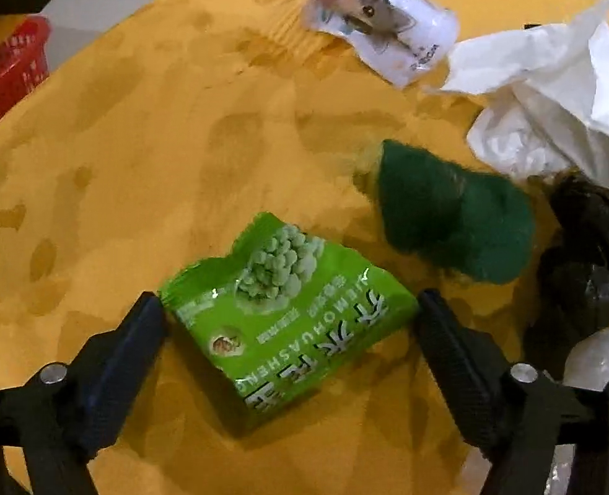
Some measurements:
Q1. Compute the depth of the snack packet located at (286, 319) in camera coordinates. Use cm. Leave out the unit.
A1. 10.4

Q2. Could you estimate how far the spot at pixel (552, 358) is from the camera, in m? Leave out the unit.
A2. 0.106

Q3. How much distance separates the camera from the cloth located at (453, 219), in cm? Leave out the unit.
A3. 11.2

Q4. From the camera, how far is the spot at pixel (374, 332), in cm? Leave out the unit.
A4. 10.6

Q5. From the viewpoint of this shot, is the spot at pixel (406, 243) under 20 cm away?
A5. yes

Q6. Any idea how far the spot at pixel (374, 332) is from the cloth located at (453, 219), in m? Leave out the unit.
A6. 0.042

